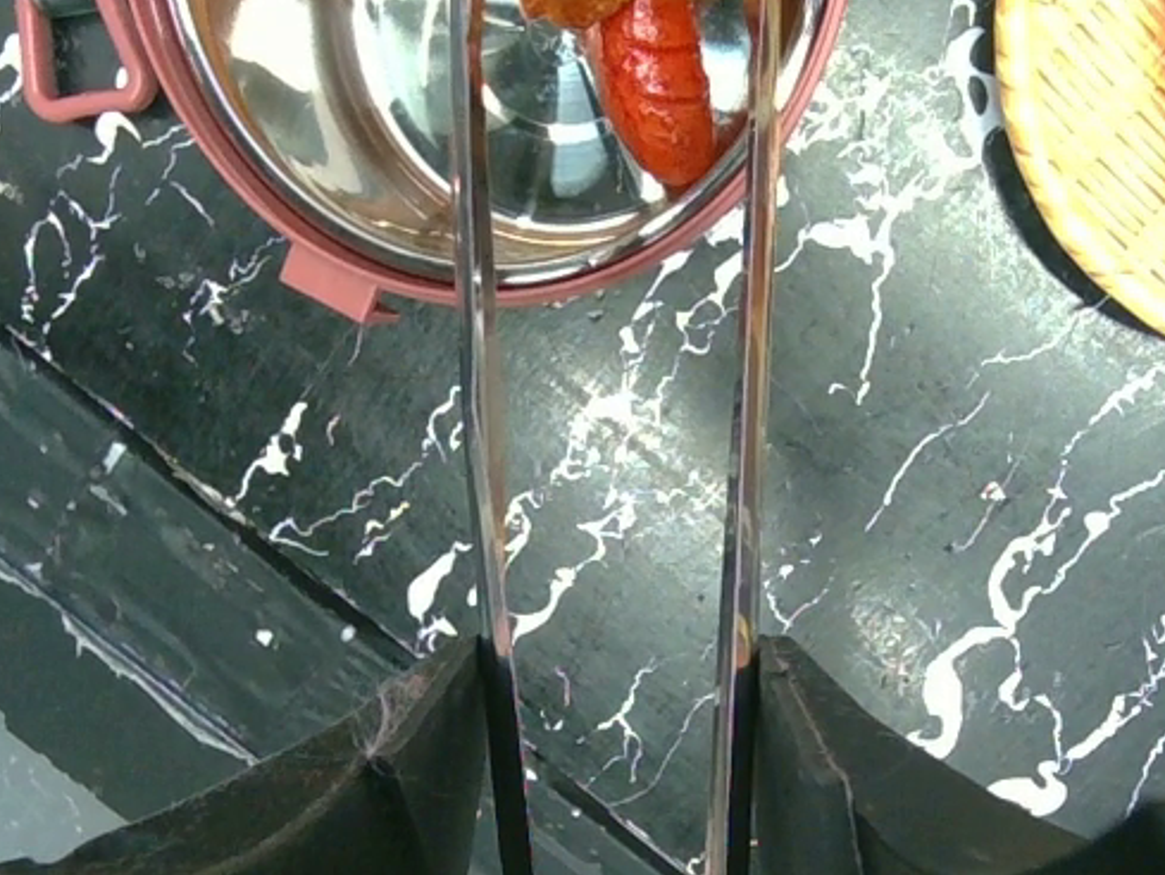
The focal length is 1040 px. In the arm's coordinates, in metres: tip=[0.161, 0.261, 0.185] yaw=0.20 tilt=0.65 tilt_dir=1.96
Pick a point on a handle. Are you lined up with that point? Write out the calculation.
Handle: at (60, 106)
Spot straight below the gripper: (716, 458)
Offset right in the picture ≈ -0.190 m
Offset up in the picture ≈ 0.103 m
Picture right, in the arm's axes = (cos(yaw), sin(yaw)) = (cos(0.20), sin(0.20)) = (0.980, 0.199)
Picture up, in the arm's axes = (-sin(yaw), cos(yaw)) = (-0.199, 0.980)
Move = offset right × picture right + offset up × picture up = -0.190 × (0.980, 0.199) + 0.103 × (-0.199, 0.980) = (-0.207, 0.063) m
Target = tip + move = (0.161, 0.261) + (-0.207, 0.063) = (-0.046, 0.324) m
Length of the move = √((-0.207)² + 0.063²) = 0.216 m
Lined up (within 0.02 m)? 0.216 ≥ 0.02, so no
